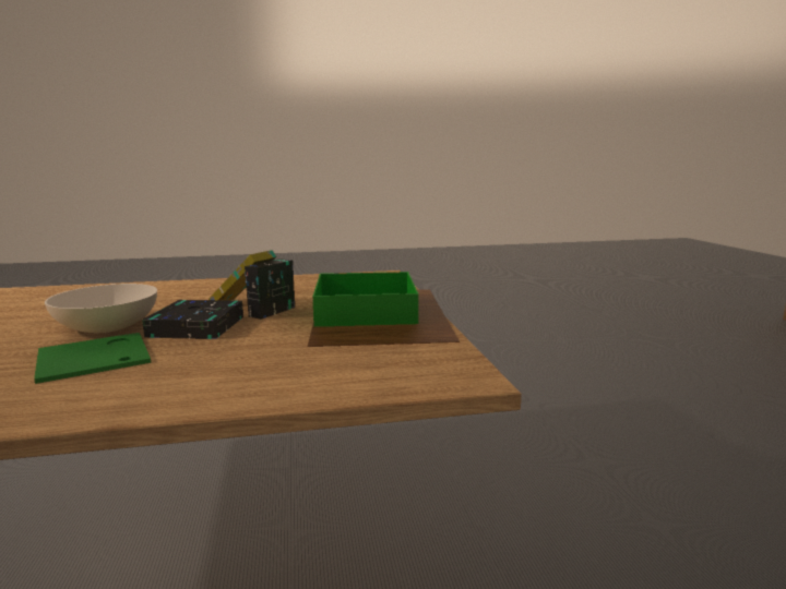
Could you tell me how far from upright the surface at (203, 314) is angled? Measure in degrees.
89
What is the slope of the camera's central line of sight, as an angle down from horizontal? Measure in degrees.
14
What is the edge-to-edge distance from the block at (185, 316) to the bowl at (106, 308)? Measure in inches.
0.8
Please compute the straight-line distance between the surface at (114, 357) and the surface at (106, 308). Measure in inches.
5.5
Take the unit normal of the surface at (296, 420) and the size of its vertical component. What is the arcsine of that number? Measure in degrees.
0
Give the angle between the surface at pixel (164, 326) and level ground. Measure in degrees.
90
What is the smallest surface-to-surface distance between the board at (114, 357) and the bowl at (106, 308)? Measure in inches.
1.1
